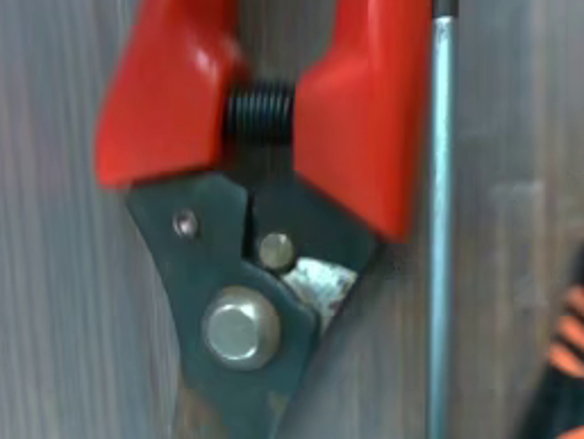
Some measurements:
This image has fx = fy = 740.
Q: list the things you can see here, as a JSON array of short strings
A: ["red-handled snips", "thin metal rod with a dark end", "black and orange object, partly in view", "grey-brown streaked surface"]
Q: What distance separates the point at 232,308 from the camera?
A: 11.5 centimetres or so.
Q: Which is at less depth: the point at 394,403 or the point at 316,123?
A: I'd say the point at 316,123.
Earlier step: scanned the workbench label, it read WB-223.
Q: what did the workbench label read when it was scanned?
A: WB-223
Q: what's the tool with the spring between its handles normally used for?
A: Cutting or snipping things
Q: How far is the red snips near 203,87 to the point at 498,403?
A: Roughly 7.0 centimetres.
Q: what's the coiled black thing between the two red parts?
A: It's the spring that pushes the handles of the hand tool apart.
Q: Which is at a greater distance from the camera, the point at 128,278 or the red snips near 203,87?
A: The point at 128,278 is more distant.
